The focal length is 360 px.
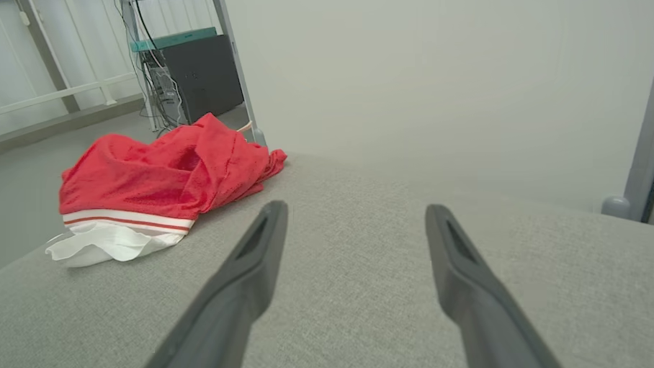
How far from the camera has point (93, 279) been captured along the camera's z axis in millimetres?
359

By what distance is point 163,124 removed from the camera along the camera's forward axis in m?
2.269

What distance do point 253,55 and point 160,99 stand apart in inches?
55.44

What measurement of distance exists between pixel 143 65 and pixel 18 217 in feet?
3.290

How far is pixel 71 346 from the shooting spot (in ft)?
0.942

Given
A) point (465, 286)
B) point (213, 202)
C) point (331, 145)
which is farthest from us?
point (331, 145)

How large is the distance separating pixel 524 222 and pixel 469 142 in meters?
0.382

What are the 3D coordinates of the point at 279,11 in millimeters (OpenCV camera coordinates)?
(-116, -426, 888)

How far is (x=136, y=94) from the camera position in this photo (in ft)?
9.578

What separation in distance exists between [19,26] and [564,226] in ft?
10.471

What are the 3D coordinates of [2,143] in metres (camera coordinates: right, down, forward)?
(-2.171, -0.270, 2.484)

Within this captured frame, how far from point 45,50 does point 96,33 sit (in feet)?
1.109

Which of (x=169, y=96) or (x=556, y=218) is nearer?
(x=556, y=218)

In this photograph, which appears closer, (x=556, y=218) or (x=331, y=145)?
(x=556, y=218)

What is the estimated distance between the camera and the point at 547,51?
52.3 cm

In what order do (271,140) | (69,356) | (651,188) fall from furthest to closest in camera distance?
(271,140)
(651,188)
(69,356)

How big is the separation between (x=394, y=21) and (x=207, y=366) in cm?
73.2

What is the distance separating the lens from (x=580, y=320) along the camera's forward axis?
21.3 centimetres

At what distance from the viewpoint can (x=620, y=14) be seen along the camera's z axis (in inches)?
17.39

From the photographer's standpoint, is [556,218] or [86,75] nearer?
[556,218]

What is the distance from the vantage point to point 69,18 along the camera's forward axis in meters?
2.517

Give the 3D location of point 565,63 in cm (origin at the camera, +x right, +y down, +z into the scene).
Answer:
(36.8, -18.8, 51.1)

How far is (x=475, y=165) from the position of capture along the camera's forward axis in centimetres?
69.0
